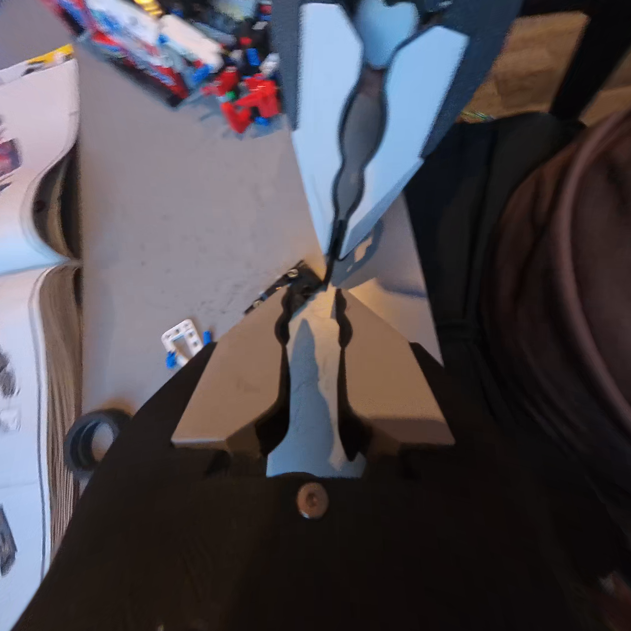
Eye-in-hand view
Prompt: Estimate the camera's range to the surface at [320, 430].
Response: Roughly 17.1 centimetres from the viewpoint.

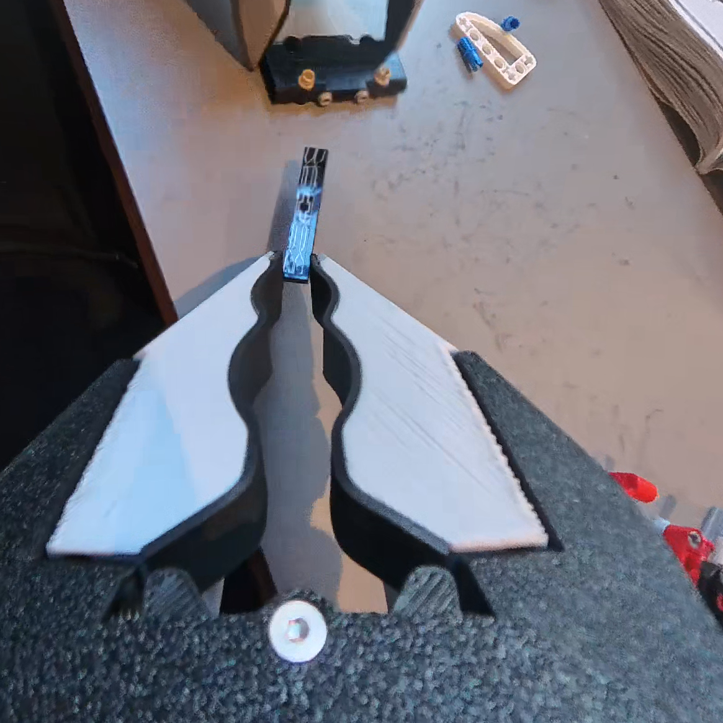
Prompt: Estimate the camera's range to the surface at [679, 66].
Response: Roughly 25.0 centimetres from the viewpoint.

